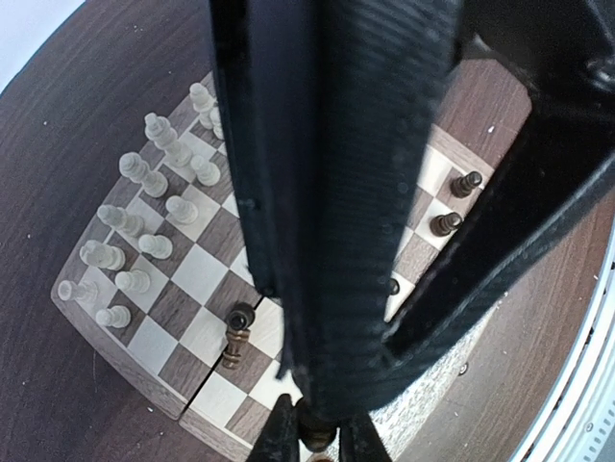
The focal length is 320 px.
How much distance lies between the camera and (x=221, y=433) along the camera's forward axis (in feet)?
0.612

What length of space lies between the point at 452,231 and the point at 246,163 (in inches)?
7.16

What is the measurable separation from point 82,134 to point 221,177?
0.568ft

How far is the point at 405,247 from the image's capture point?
0.213 meters

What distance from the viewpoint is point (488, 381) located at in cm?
22.3

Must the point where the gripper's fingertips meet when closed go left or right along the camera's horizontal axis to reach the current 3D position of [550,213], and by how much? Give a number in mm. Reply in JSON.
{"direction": "right", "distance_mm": 31}

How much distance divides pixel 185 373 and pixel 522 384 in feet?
0.885

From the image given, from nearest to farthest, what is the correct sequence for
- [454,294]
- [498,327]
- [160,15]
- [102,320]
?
[454,294] → [102,320] → [498,327] → [160,15]

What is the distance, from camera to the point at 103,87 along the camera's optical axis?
25.4 cm

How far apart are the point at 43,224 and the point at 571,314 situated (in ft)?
1.648

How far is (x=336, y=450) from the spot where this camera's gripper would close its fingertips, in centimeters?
13.2

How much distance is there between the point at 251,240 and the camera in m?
0.077

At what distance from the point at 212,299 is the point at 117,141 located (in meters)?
0.174

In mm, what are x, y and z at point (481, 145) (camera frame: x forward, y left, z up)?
(256, -148, 84)

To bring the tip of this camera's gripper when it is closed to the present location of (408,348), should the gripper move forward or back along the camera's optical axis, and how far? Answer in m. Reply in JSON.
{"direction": "back", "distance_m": 0.047}

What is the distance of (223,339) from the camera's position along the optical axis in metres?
0.198

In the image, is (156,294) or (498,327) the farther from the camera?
(498,327)

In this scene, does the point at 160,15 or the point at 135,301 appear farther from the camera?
the point at 160,15

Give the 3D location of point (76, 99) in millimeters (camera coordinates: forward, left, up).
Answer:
(252, 250, 146)

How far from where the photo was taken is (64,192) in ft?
0.772

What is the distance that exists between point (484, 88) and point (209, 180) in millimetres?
270

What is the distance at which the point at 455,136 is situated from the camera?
0.257 m

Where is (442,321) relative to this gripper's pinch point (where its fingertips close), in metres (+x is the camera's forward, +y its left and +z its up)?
(-0.049, -0.017, 0.041)

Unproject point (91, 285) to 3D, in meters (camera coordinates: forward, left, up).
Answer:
(0.195, 0.163, -0.033)

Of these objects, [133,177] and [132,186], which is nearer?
[133,177]

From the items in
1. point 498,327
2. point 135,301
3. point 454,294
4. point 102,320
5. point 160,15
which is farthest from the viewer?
point 160,15

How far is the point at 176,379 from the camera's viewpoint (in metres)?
0.191
